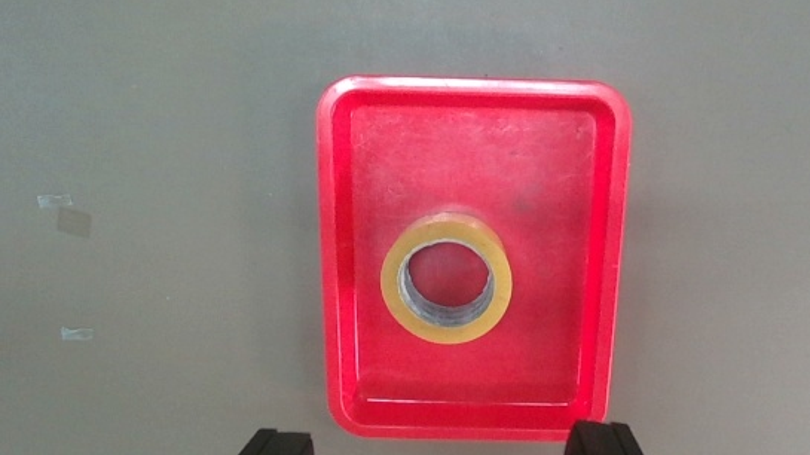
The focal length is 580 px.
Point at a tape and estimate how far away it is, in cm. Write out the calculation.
Location: (431, 320)
Endpoints: (381, 278), (512, 278)
Apparent size = 512 − 381 = 131 px
Real size ≈ 11.3 cm
Depth = focal length × real size ÷ apparent size = 580 × 11.3 ÷ 131 = 50.0 cm
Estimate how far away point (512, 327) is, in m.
0.556
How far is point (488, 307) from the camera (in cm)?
50.3
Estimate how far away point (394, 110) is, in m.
0.506
